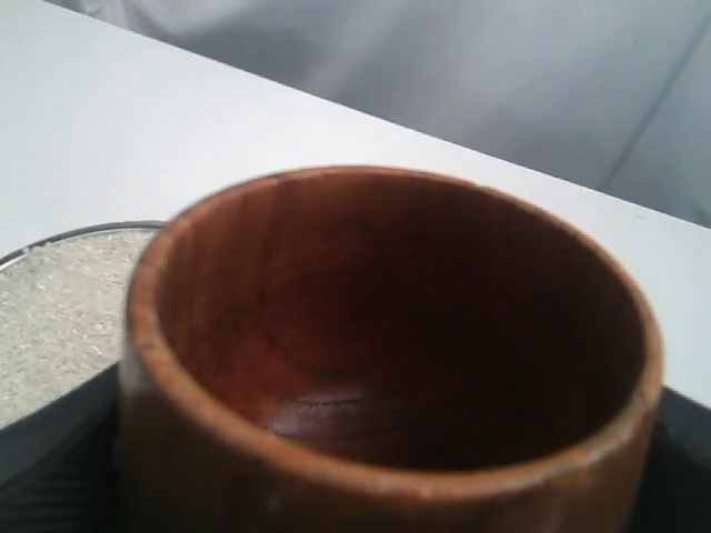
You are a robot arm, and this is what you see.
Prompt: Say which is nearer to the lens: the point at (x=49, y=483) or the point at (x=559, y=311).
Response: The point at (x=49, y=483)

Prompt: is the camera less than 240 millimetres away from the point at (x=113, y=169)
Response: No

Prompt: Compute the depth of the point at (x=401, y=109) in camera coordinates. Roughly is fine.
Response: Around 762 millimetres

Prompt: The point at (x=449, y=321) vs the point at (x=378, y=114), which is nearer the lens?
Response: The point at (x=449, y=321)

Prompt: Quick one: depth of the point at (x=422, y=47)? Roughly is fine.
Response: Around 695 millimetres

